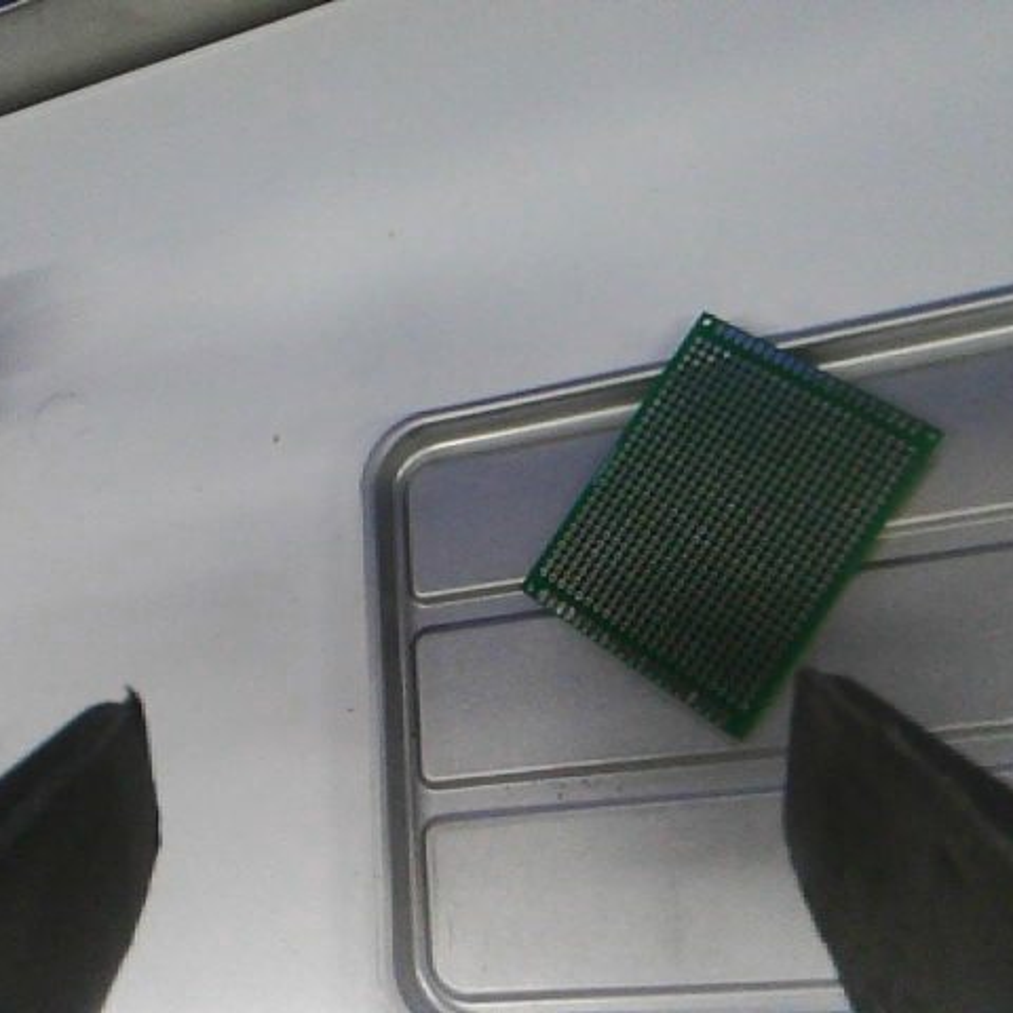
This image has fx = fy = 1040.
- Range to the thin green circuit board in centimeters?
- 24.2 cm
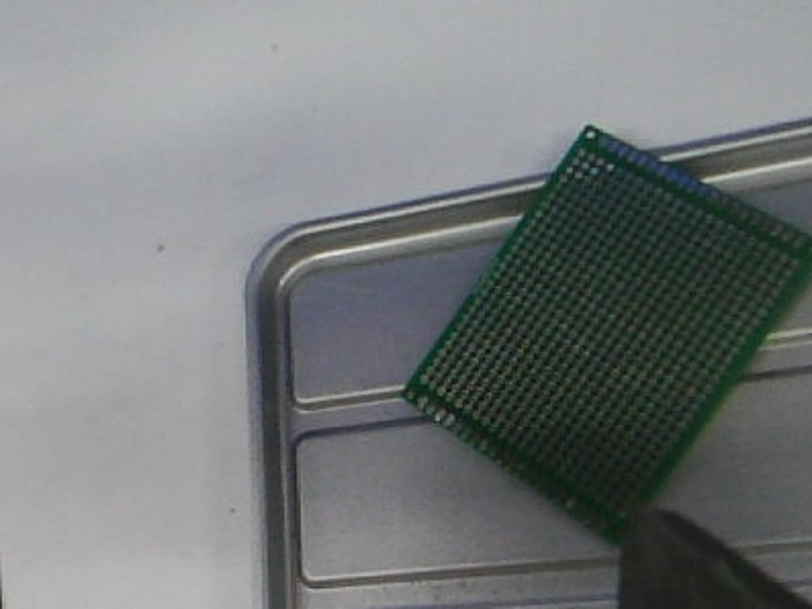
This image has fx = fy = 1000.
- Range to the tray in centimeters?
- 23.4 cm
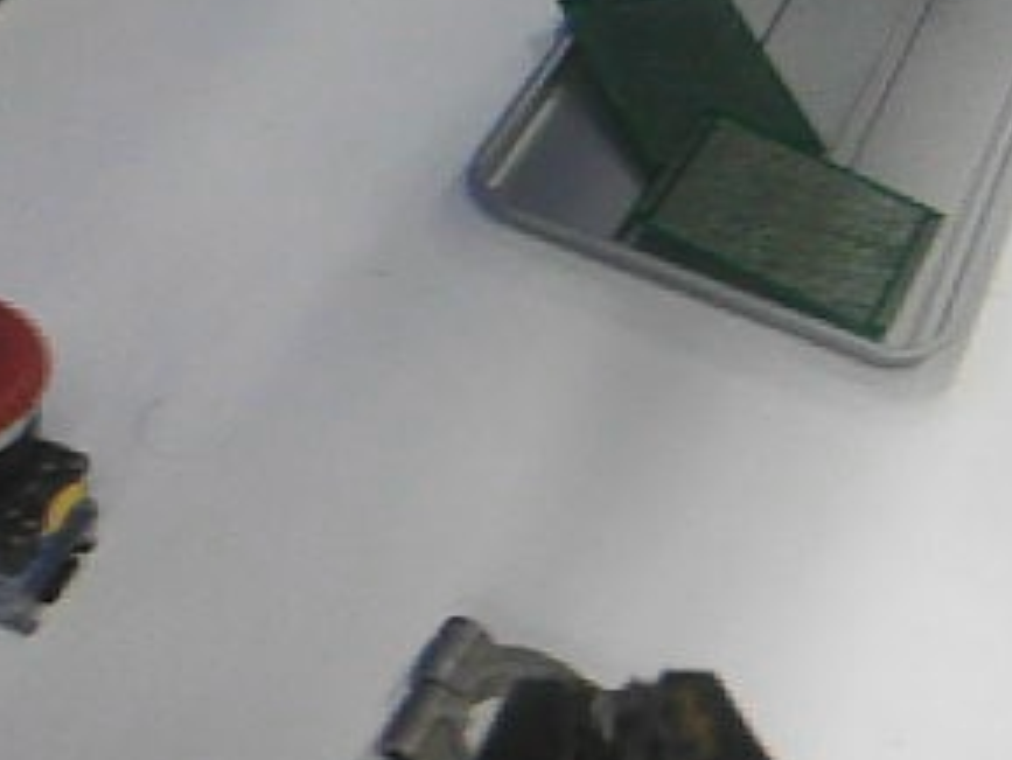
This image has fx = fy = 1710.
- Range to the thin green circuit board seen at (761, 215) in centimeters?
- 51.2 cm
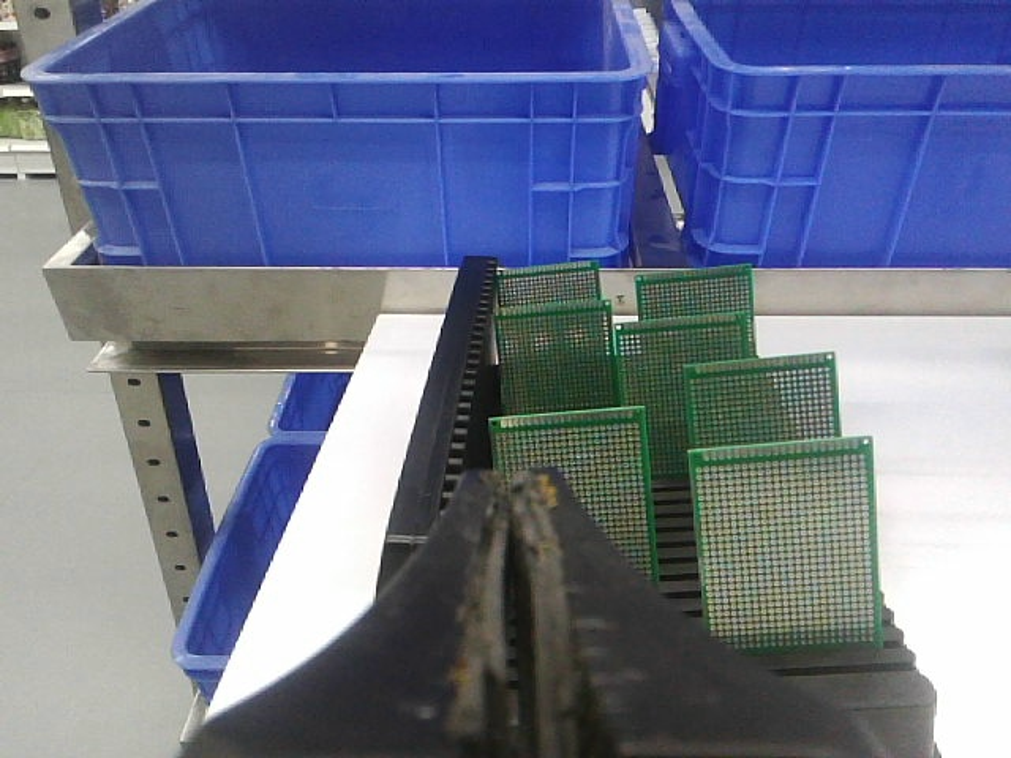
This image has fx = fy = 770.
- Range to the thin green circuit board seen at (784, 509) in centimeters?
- 26.9 cm
